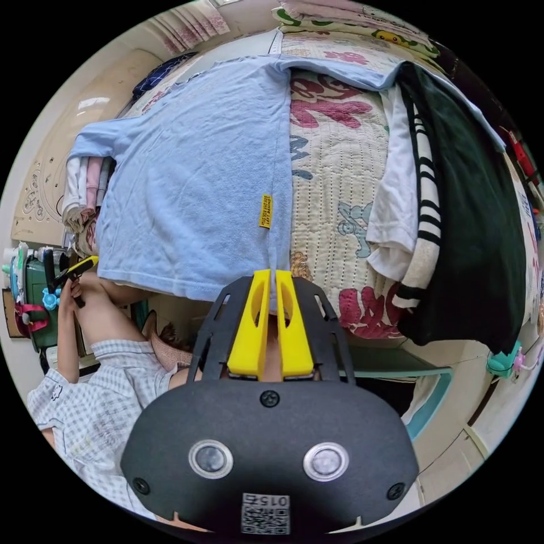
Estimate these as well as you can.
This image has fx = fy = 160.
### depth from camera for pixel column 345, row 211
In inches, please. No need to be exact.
approximately 7 inches

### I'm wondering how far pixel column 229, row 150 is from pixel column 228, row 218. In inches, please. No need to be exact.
approximately 5 inches

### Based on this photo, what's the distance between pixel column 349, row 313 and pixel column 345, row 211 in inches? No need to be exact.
approximately 5 inches

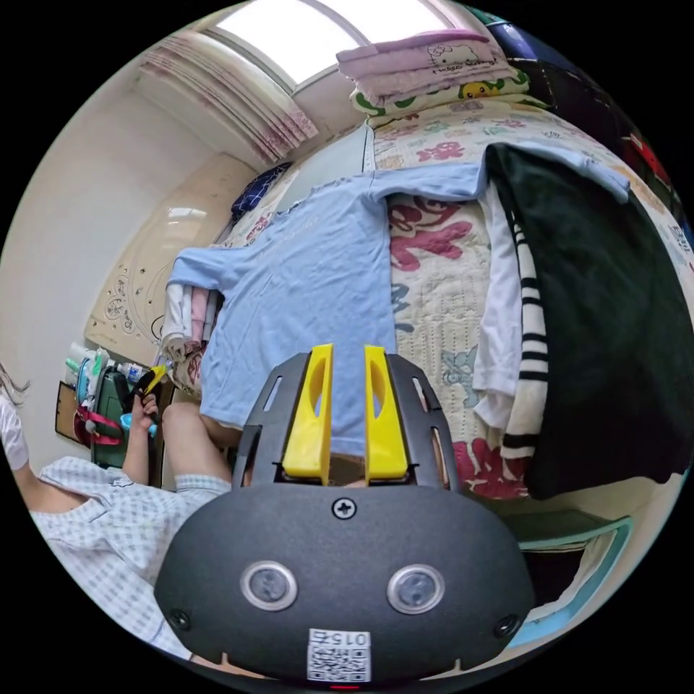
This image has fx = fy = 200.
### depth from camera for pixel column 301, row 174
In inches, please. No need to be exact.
approximately 37 inches

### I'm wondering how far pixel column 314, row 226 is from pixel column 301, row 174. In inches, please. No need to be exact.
approximately 35 inches

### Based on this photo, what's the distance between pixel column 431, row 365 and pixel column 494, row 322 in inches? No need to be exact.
approximately 4 inches

